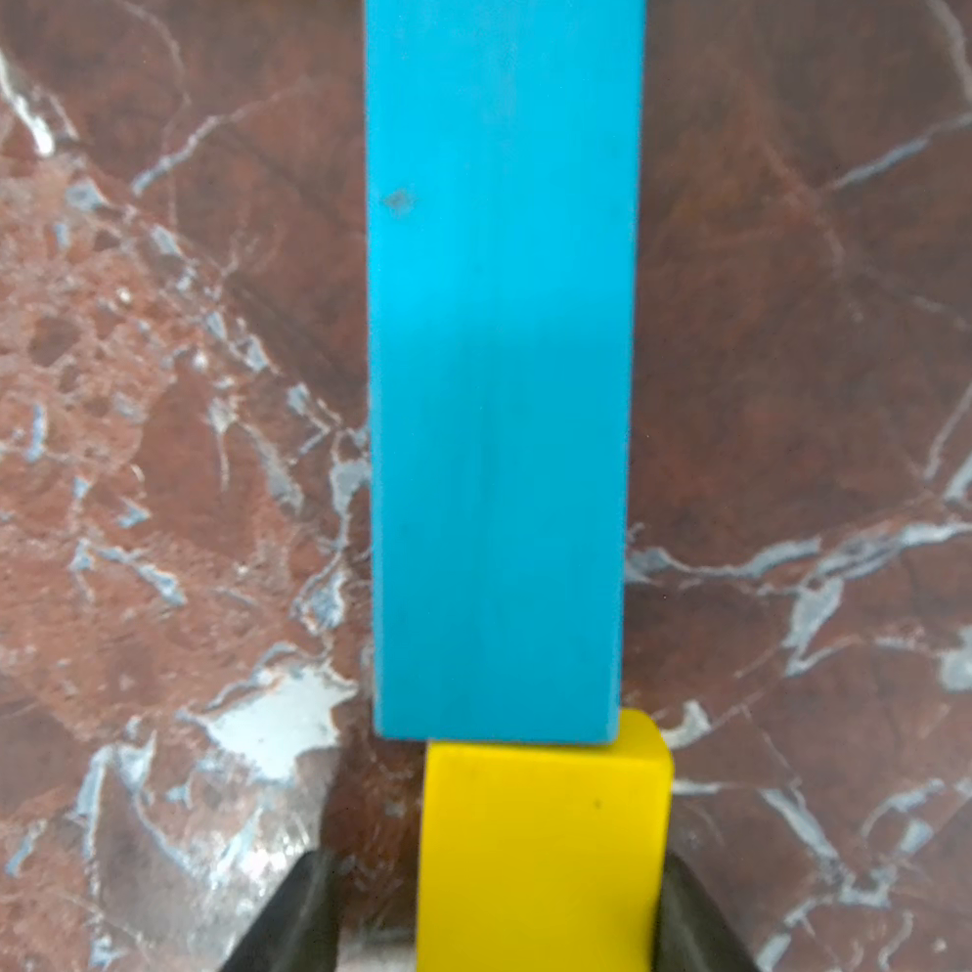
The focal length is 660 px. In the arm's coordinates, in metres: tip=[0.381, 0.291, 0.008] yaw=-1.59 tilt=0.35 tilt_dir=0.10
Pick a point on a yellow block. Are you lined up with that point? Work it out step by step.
Yellow block: at (545, 822)
Spot straight below the gripper: (487, 877)
Error right in the image ≈ 0.008 m
Error up in the image ≈ 0.016 m
Image right, in the arm's axes = (cos(yaw), sin(yaw)) = (cos(-1.59), sin(-1.59)) = (-0.019, -1.000)
Image up, in the arm's axes = (-sin(yaw), cos(yaw)) = (1.000, -0.019)
Move = error right × image right + error up × image up = 0.008 × (-0.019, -1.000) + 0.016 × (1.000, -0.019) = (0.016, -0.008) m
Goal = tip + move = (0.381, 0.291) + (0.016, -0.008) = (0.397, 0.283) m
Length of the move = √(0.016² + (-0.008)²) = 0.018 m
Lined up (within 0.02 m)? 0.018 < 0.02, so yes
